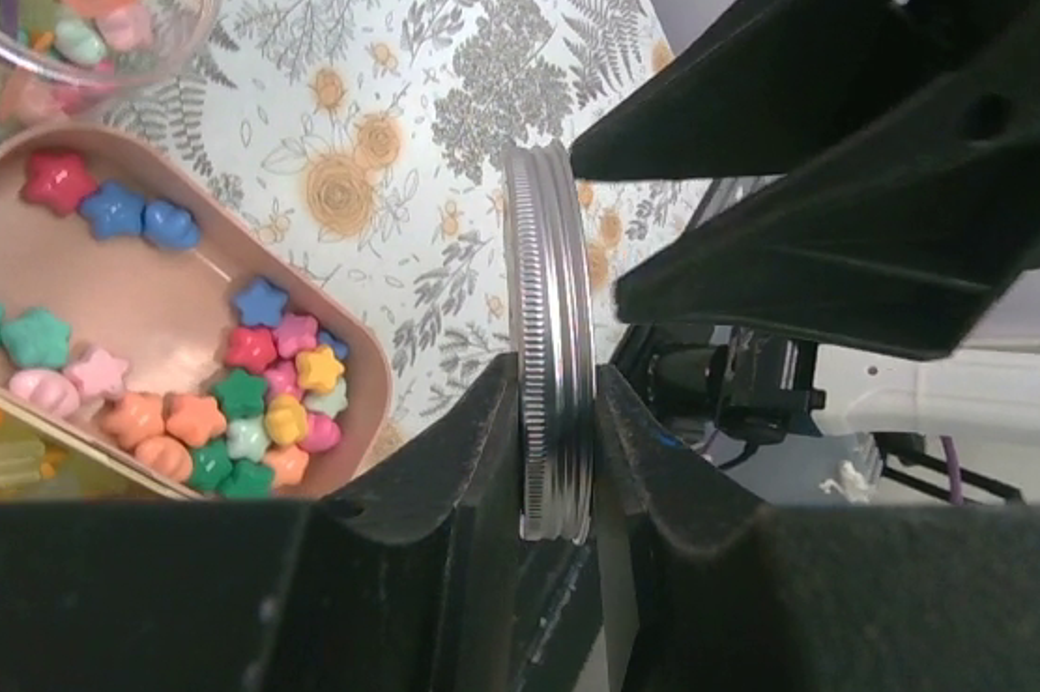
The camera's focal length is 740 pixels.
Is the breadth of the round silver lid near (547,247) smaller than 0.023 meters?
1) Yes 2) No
1) Yes
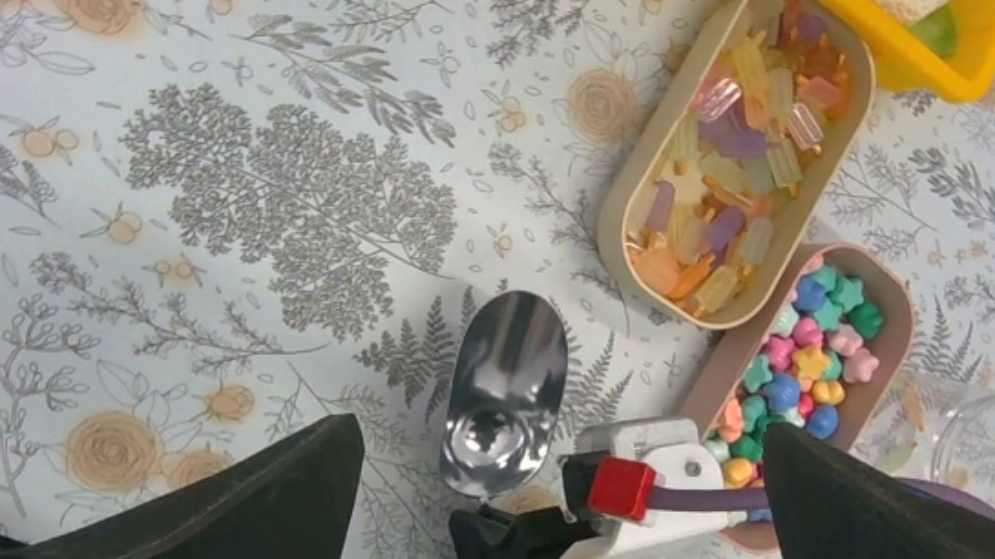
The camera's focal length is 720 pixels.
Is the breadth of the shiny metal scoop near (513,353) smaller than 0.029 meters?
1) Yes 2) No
2) No
